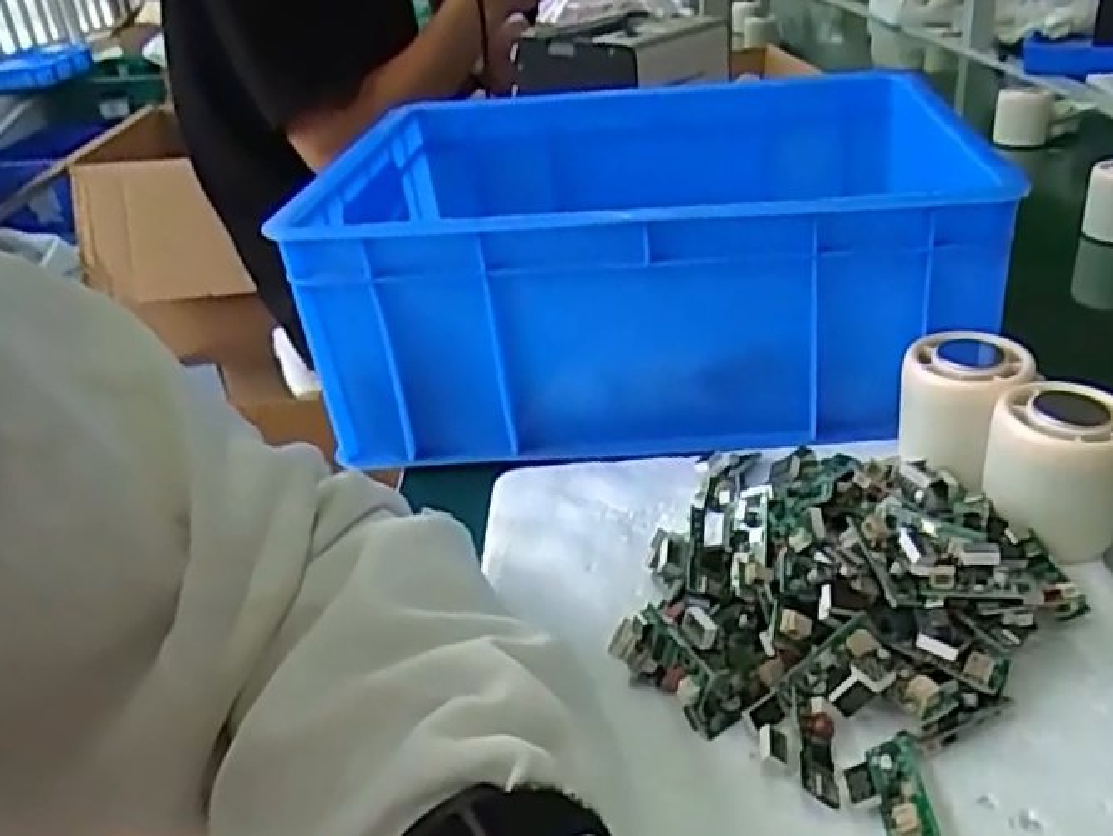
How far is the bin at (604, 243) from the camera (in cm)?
55.7
